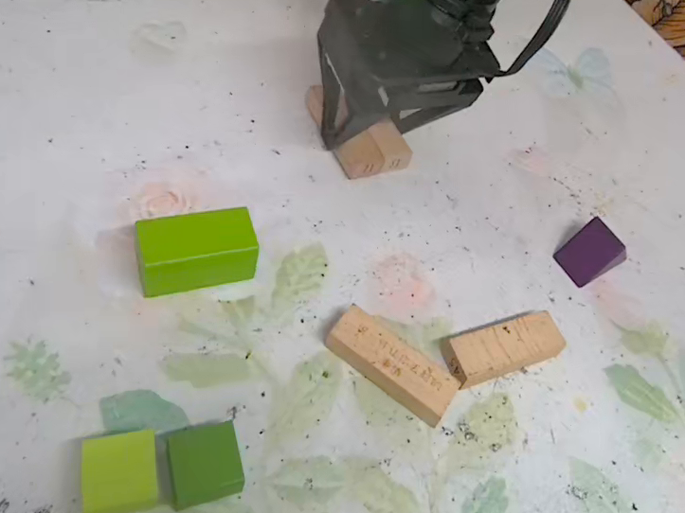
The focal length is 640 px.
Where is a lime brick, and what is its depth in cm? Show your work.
Pixel: (194, 251)
Edge pixels: (138, 260), (258, 243)
Apparent size = sqrt((258 - 138)^2 + (260 - 243)^2) = 121 px
Physical size ≈ 6.1 cm
Distance from the camera = focal length * physical size / apparent size = 640 * 6.1 / 121 = 32.3 cm
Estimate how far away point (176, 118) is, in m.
0.432
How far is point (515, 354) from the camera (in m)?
0.380
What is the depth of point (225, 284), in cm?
36.6
